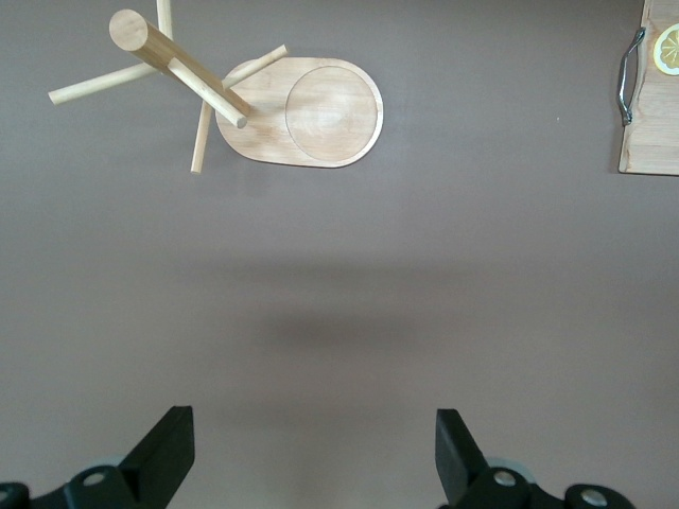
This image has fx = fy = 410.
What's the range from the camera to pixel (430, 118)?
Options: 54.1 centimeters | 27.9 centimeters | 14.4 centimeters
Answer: 54.1 centimeters
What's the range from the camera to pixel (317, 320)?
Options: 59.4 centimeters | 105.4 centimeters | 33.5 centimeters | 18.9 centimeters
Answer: 59.4 centimeters
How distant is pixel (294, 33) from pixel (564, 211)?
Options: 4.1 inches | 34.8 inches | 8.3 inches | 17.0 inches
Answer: 17.0 inches
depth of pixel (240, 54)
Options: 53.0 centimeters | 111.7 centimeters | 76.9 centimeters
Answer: 53.0 centimeters
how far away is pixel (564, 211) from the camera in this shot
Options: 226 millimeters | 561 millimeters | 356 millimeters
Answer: 561 millimeters
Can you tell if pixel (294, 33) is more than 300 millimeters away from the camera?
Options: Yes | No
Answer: Yes
